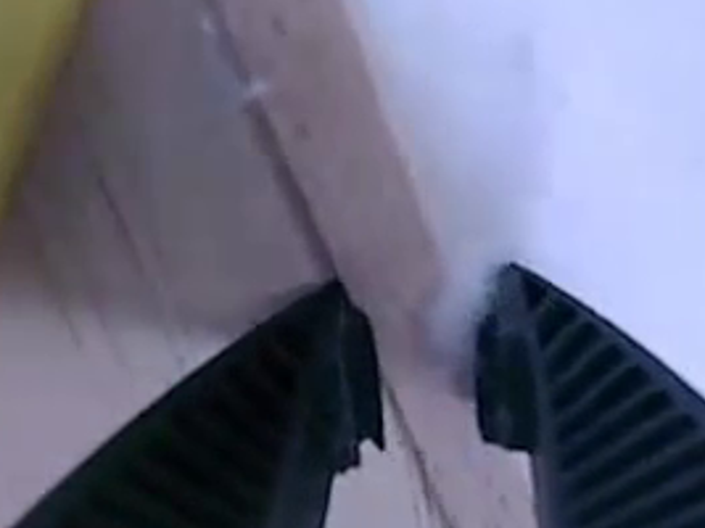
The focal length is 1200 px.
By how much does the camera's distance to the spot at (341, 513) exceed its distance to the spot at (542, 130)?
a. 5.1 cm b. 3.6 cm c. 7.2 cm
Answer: b
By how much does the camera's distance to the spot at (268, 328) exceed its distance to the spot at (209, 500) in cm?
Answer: 2.2 cm.
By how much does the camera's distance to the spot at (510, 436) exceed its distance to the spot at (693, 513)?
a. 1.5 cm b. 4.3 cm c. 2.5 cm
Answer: c
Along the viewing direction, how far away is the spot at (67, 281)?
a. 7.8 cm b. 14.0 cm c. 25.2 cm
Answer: b
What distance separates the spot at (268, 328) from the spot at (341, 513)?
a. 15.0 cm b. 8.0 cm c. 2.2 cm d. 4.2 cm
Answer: d
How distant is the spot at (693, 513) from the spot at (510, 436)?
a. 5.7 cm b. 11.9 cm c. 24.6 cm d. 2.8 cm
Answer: d
